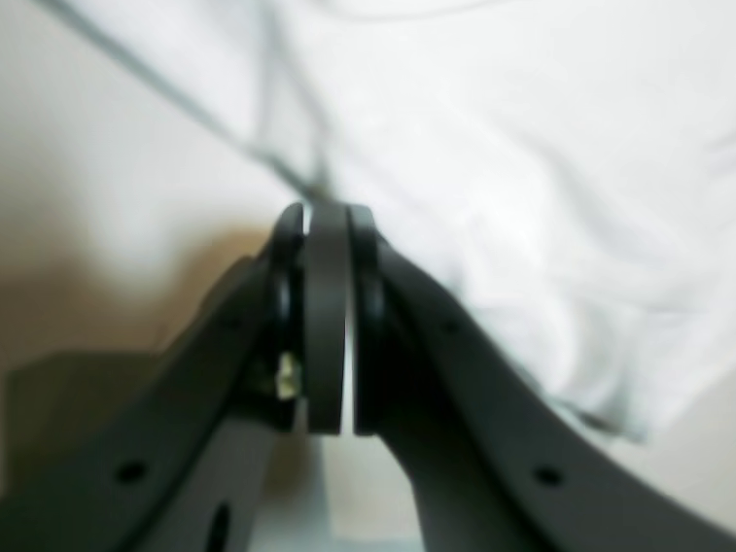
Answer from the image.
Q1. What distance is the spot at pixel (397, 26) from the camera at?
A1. 16.0 centimetres.

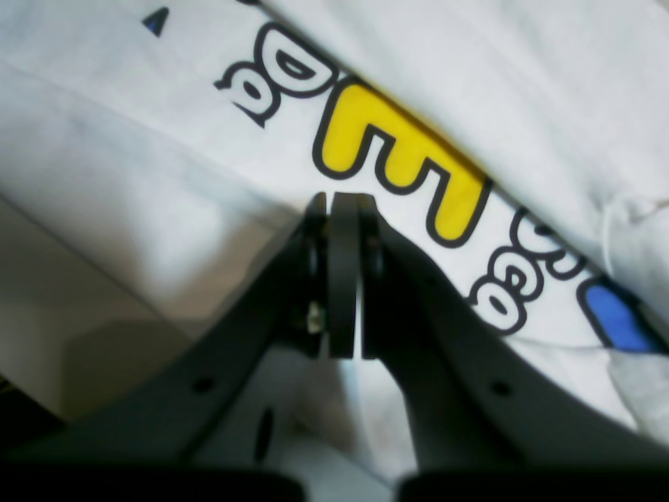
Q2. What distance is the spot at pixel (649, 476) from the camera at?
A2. 3.8 centimetres.

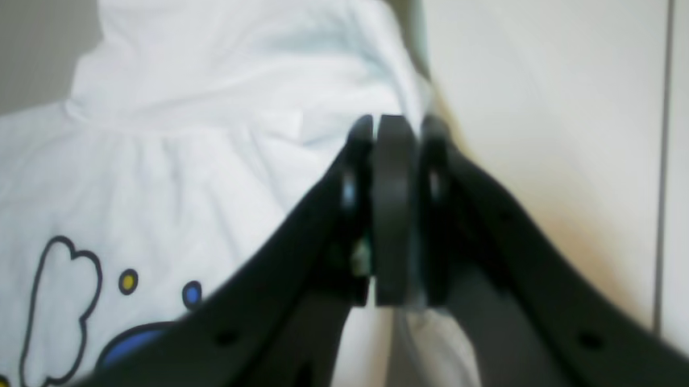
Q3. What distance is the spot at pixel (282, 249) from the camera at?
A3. 7.9 centimetres.

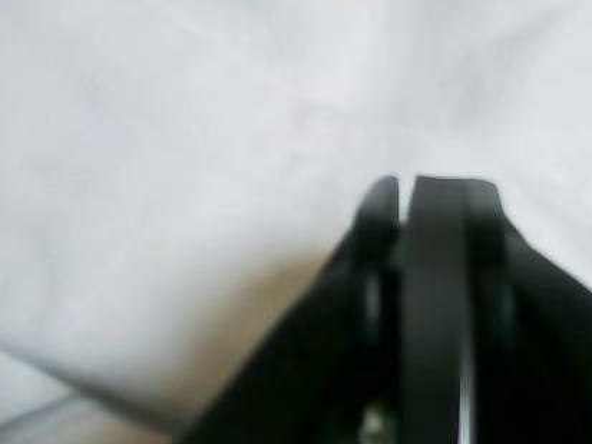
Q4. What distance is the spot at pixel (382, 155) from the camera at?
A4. 15.0 centimetres.

